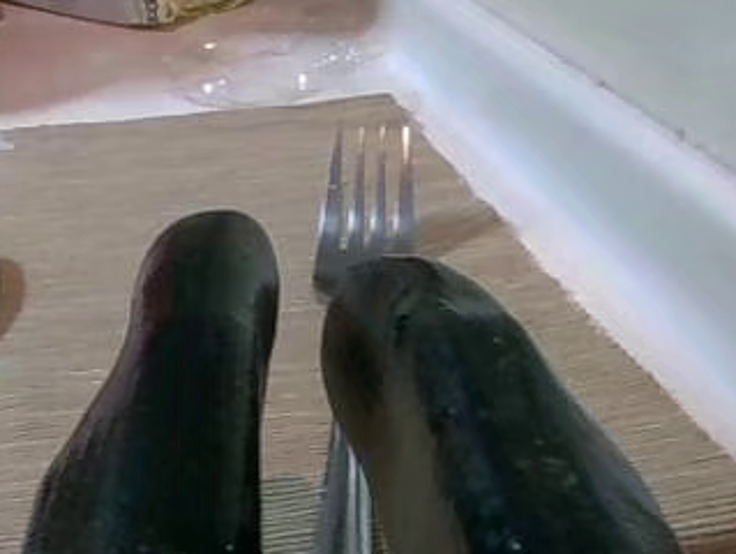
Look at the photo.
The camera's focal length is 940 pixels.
greater camera distance (the spot at pixel (x=47, y=114), the spot at pixel (x=104, y=208))	the spot at pixel (x=47, y=114)
lens-to-spot at pixel (x=164, y=174) distance	30.3 centimetres
range to the spot at pixel (x=455, y=176)	29.8 centimetres
the spot at pixel (x=619, y=481) camera distance	6.9 centimetres
the spot at pixel (x=637, y=158) camera distance	24.5 centimetres
